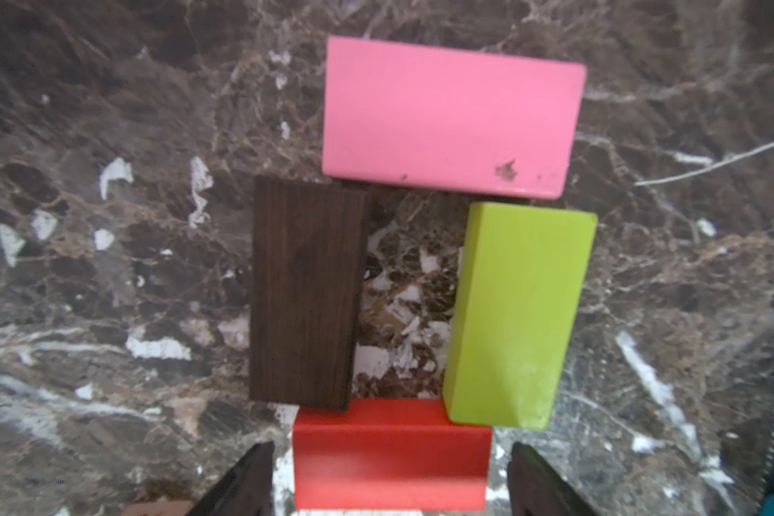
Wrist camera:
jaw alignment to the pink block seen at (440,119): 0 inches to the right, 3 inches up
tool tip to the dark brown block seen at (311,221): 3 inches
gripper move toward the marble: 4 inches to the left, 0 inches up, 1 inch forward
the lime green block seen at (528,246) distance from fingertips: 3 inches
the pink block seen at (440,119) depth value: 3 inches
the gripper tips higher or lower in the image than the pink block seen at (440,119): lower
